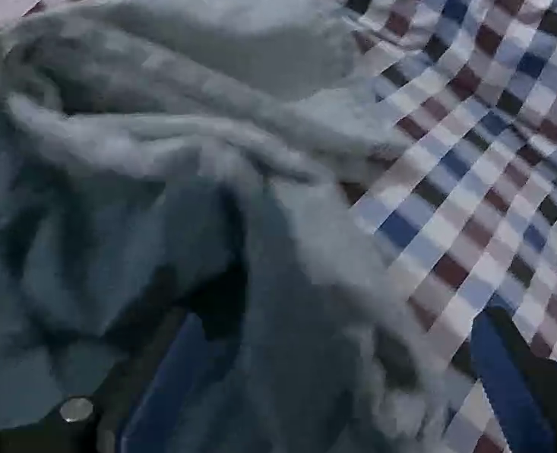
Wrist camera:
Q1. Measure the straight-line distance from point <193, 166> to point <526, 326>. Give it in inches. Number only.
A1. 10.7

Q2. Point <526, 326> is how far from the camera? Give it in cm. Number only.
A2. 31.5

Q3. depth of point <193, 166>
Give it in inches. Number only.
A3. 7.8

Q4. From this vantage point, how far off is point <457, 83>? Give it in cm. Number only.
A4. 41.8

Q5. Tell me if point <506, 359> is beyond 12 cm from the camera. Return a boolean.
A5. false

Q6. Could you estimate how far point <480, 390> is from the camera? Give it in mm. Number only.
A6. 281

